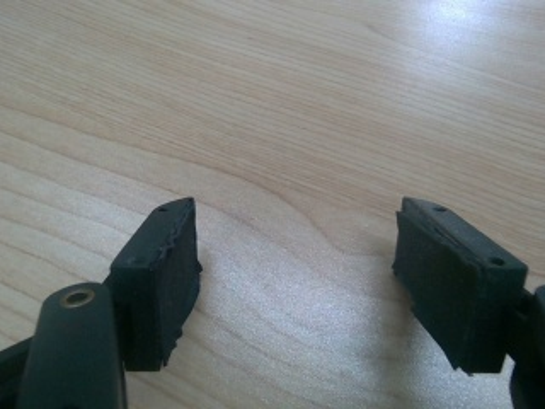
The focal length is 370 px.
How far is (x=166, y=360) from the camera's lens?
0.223 ft

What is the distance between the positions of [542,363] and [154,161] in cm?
11.6

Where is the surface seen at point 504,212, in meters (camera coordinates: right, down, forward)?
(0.075, 0.002, 0.120)

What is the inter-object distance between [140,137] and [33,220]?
45 millimetres

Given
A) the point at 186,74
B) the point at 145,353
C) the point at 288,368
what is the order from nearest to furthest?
the point at 145,353, the point at 288,368, the point at 186,74

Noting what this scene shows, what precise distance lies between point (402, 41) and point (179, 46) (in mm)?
97

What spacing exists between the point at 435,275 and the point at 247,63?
0.378 ft

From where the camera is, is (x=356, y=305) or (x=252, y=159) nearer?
(x=356, y=305)

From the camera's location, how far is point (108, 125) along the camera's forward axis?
5.36 inches

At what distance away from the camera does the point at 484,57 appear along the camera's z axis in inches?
6.23

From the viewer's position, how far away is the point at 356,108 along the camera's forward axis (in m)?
0.142

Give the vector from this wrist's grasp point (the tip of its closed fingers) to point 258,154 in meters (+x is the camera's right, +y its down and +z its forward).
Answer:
(-0.012, -0.024, 0.018)

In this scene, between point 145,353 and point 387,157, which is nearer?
point 145,353

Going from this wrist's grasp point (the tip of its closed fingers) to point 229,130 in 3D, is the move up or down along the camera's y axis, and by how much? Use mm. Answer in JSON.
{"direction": "up", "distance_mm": 34}

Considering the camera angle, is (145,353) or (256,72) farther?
(256,72)

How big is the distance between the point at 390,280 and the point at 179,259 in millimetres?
64

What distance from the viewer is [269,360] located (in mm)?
97

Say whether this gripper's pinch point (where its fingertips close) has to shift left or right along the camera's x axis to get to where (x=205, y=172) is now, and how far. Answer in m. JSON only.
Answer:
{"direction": "left", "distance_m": 0.030}

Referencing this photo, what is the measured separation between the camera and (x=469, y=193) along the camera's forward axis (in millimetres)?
124

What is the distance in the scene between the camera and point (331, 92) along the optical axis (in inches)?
5.76

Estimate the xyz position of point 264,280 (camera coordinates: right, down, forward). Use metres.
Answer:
(-0.002, 0.022, 0.108)

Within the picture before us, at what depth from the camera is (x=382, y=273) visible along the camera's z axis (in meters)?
0.109

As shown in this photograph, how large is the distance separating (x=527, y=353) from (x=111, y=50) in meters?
0.174

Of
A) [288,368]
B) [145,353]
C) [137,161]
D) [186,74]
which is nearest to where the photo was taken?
[145,353]

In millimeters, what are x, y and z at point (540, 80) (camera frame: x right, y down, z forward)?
(109, -50, 151)

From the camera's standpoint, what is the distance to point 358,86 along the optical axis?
0.149 m

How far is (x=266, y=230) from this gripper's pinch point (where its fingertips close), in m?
0.009
